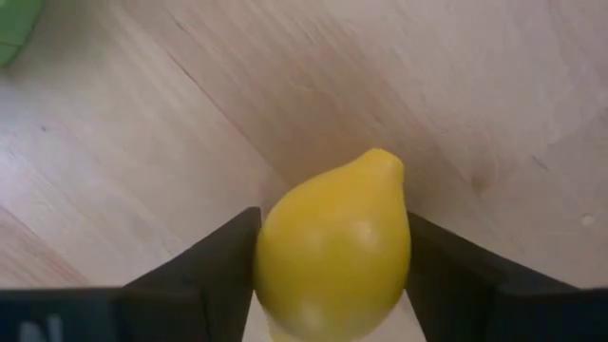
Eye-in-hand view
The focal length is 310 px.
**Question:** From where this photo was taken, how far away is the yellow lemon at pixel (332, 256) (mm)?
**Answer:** Somewhere near 77 millimetres.

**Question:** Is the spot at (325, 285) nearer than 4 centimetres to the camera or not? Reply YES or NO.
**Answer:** NO.

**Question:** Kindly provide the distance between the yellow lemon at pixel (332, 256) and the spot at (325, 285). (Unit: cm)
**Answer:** My estimate is 0.7 centimetres.

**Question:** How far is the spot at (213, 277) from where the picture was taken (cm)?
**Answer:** Around 6.5 centimetres.

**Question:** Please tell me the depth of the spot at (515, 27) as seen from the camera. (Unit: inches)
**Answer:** That's 3.4 inches.

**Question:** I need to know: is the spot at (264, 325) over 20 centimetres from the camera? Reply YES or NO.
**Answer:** NO.

